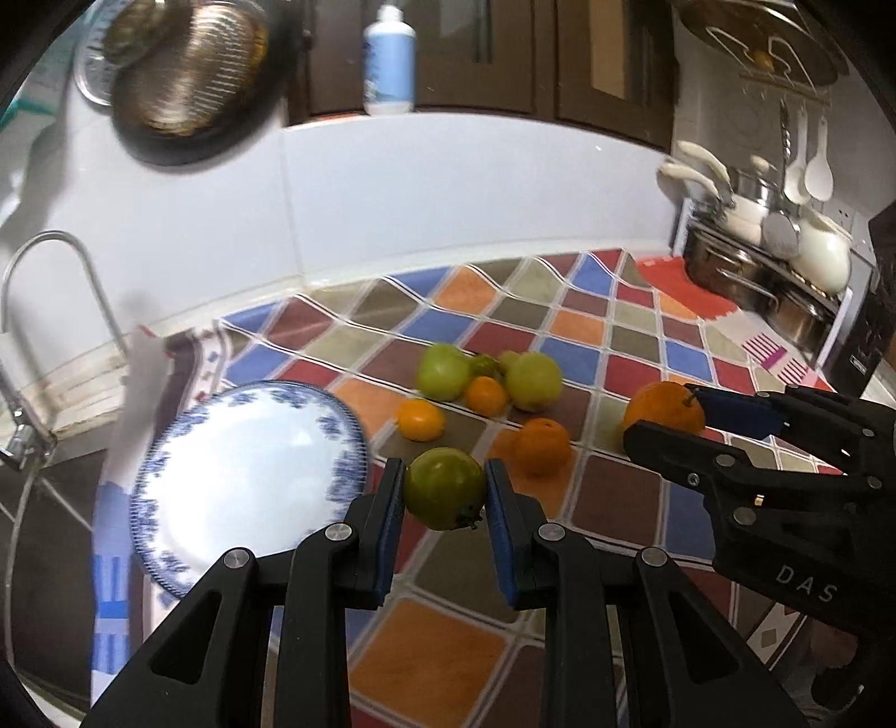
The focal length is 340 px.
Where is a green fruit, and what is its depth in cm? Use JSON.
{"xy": [443, 484], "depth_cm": 10.4}
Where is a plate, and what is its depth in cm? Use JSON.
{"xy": [262, 463], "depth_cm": 24.2}
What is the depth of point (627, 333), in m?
0.391
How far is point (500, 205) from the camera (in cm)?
42.9
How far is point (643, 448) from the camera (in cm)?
12.4
